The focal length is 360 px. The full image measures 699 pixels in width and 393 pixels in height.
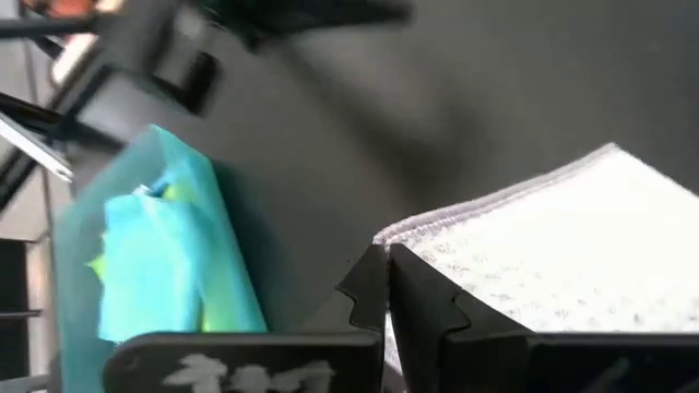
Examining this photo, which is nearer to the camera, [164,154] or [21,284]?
[164,154]

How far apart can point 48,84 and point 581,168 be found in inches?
32.55

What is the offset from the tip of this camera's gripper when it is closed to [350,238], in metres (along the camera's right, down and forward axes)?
(-0.012, 0.014, 0.185)

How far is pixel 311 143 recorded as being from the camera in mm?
336

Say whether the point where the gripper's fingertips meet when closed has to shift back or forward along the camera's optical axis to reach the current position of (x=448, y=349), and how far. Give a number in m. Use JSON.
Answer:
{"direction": "back", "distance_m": 0.053}

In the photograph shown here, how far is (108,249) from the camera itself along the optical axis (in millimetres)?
367

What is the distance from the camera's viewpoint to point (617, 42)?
0.23 m

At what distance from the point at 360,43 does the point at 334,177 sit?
0.437 ft

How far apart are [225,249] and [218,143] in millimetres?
141

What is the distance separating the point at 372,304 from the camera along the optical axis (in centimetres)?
6.7

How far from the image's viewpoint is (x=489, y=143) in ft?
0.84

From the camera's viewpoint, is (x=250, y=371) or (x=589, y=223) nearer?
(x=250, y=371)

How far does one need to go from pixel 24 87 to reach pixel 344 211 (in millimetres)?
700

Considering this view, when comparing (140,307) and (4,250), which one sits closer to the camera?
(140,307)

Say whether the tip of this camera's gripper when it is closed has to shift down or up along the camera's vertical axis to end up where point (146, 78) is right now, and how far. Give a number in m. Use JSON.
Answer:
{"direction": "up", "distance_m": 0.068}

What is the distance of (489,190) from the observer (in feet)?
0.82

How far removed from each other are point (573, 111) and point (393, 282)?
0.713 feet

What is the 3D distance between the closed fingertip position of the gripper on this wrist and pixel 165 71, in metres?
0.12

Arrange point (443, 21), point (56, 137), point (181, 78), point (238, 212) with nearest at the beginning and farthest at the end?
point (181, 78)
point (443, 21)
point (238, 212)
point (56, 137)

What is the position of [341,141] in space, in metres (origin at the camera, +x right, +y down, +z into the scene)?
(-0.009, -0.052, 0.320)

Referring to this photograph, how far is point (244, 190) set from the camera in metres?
0.37

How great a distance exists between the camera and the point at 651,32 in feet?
0.74

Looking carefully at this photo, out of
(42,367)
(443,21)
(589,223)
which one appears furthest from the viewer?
(42,367)

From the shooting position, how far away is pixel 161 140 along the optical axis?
0.37 metres

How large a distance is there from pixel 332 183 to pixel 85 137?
0.48 meters

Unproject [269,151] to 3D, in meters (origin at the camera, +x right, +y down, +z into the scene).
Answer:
(-0.084, -0.049, 0.361)

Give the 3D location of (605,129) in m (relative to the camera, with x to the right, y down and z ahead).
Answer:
(0.163, -0.044, 0.224)
